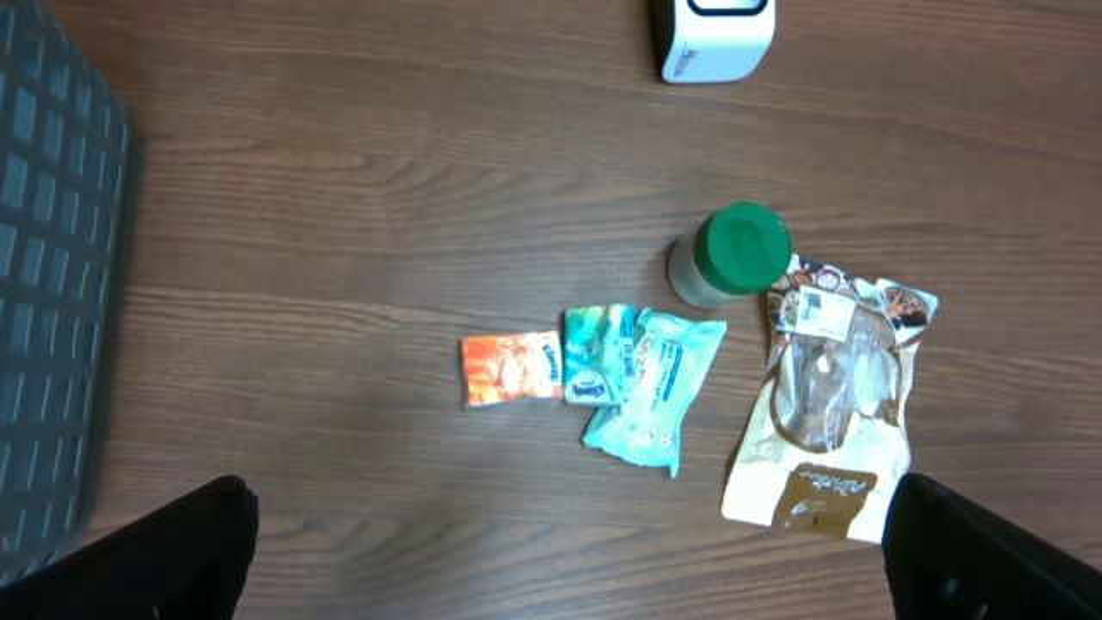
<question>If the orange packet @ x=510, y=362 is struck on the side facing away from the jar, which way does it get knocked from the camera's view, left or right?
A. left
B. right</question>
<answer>B. right</answer>
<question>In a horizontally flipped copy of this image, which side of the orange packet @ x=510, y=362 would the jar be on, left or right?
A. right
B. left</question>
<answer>B. left</answer>
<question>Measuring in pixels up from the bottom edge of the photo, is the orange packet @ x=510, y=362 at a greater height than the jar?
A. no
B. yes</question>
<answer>A. no</answer>
